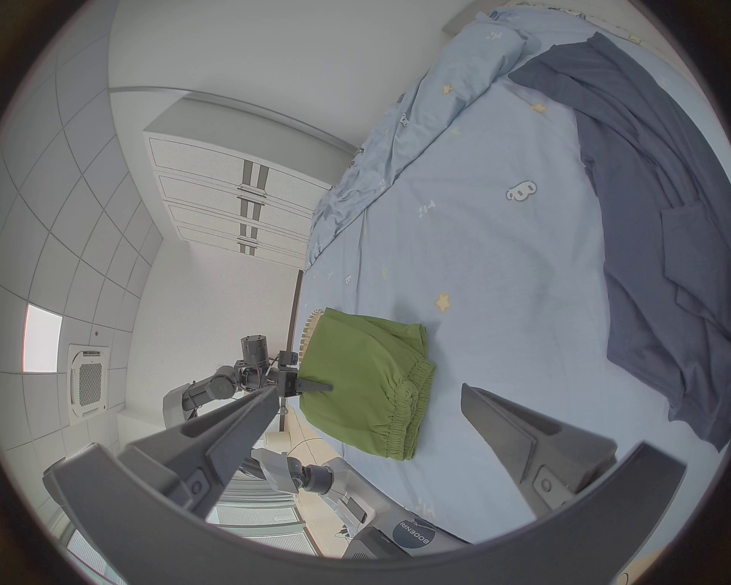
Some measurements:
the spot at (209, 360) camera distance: 277.1 cm
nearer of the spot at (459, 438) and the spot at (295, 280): The spot at (459, 438)
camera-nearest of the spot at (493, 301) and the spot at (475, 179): The spot at (493, 301)
